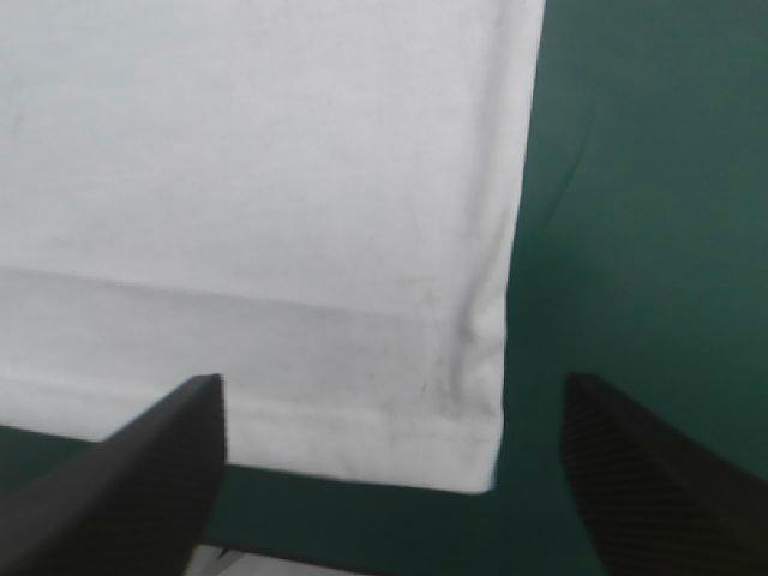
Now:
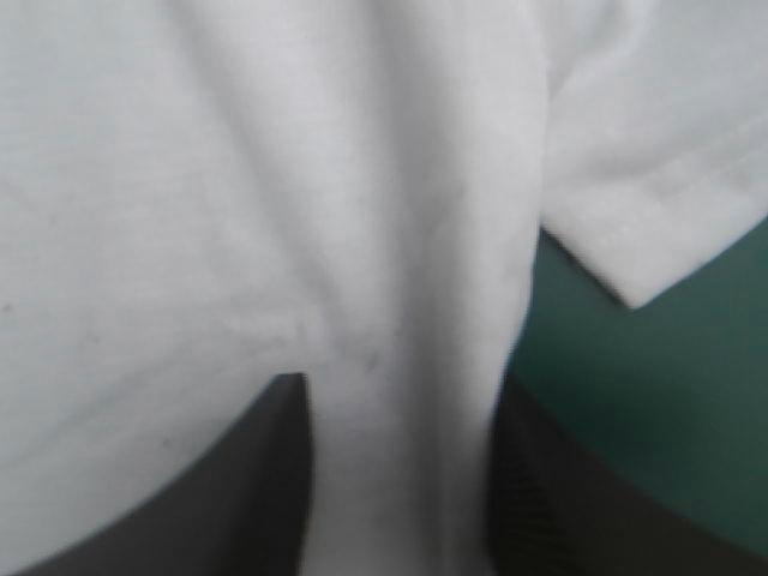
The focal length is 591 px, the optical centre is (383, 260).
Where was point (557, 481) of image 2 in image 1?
on the gripper
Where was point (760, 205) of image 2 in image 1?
out of view
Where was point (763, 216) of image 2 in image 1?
out of view
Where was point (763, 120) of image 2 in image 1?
out of view
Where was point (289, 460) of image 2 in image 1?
on the gripper
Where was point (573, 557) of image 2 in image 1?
on the gripper
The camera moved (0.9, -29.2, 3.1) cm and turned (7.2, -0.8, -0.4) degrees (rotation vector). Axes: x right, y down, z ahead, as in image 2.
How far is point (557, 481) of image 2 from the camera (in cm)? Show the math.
Match in image 1: it moves with the camera, so can't triangulate
Depth by eye: about 8.0 cm
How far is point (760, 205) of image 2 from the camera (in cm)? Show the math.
Match in image 1: out of view, so can't triangulate
Depth by eye: about 11.7 cm
